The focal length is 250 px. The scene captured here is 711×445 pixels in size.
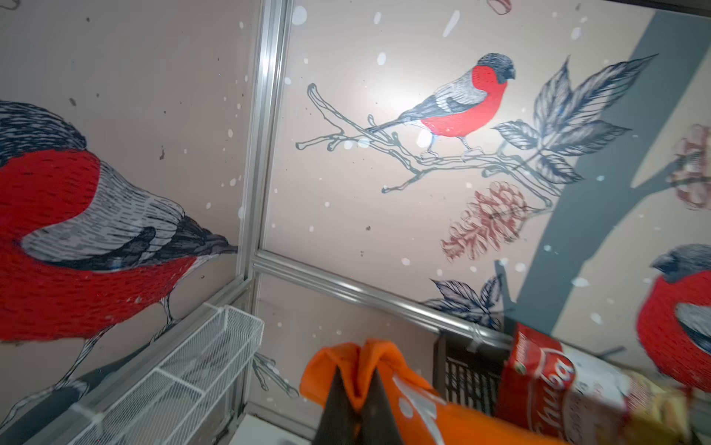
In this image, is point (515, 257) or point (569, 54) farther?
point (515, 257)

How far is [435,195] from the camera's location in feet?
1.533

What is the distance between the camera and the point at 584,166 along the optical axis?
413mm

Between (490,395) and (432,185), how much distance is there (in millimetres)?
360

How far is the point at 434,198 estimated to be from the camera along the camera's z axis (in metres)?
0.468

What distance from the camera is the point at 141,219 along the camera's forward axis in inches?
11.99

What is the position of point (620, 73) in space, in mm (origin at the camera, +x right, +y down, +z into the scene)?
(401, -202, 375)

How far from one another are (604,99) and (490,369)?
0.463m

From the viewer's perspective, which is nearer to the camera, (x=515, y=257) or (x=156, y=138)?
(x=156, y=138)

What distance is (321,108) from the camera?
458 millimetres

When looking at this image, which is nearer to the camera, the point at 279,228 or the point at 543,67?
the point at 543,67

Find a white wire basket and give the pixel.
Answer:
(173, 377)

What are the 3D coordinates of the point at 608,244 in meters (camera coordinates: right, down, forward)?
(0.444, 0.045, 0.433)

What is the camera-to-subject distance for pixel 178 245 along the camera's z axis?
0.370 meters

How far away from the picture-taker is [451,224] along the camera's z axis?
475 millimetres

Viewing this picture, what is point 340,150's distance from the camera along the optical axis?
18.61 inches

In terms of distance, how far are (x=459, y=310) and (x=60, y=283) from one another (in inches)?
22.97

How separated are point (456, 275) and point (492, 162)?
0.690 feet
